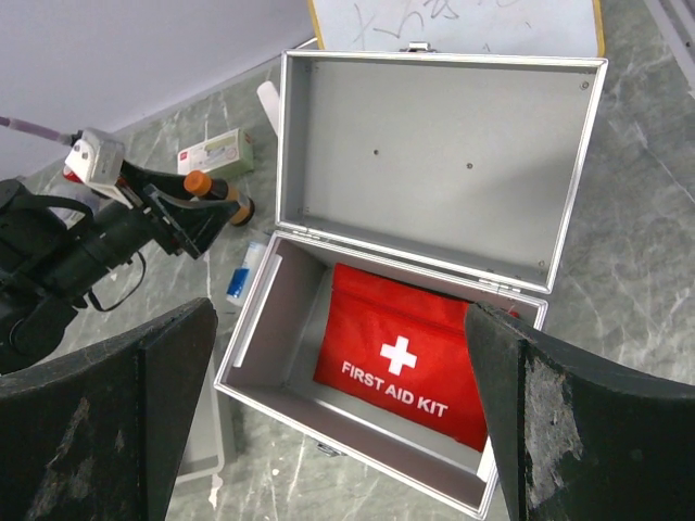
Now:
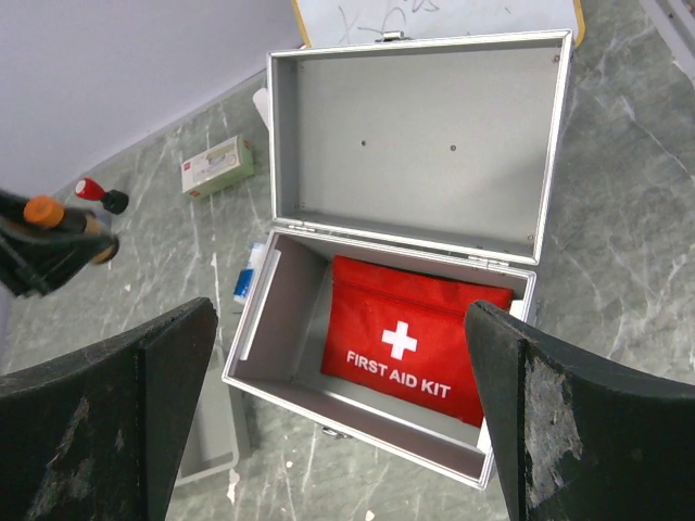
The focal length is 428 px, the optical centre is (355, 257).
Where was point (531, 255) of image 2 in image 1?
[544, 284]
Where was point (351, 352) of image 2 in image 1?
[347, 363]
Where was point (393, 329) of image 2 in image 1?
[393, 343]
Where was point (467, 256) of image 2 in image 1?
[477, 279]
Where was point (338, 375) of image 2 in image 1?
[331, 384]
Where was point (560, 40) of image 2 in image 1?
[594, 69]
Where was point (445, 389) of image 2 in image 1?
[442, 408]
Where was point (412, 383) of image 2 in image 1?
[408, 400]
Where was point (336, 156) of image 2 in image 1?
[345, 163]
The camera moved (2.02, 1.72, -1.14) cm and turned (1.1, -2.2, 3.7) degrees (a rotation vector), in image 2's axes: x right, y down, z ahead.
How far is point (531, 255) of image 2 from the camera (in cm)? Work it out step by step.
Same point in image 1: (544, 284)
Lens distortion: small
Without the rotation = (544, 284) rotated by (-1.1, 2.2, -3.7) degrees = (566, 280)
Shift in x = 566 − 531 = 35 px
Pixels from centre = 566 − 355 = 211 px
Depth = (focal length × move right − pixels from centre × move ahead) ÷ shift = (428 × 2.02 − 211 × (-1.14)) ÷ 35 = (864.56 − (-240.54)) ÷ 35 = 1105.1 ÷ 35 = 31.6 cm
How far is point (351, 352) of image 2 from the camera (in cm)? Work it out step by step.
Same point in image 1: (347, 363)
Lens distortion: small
Without the rotation = (347, 363) rotated by (-1.1, 2.2, -3.7) degrees = (371, 372)
Shift in x = 371 − 351 = 20 px
Pixels from centre = 371 − 355 = 16 px
Depth = (focal length × move right − pixels from centre × move ahead) ÷ shift = (428 × 2.02 − 16 × (-1.14)) ÷ 20 = (864.56 − (-18.24)) ÷ 20 = 882.8 ÷ 20 = 44.1 cm
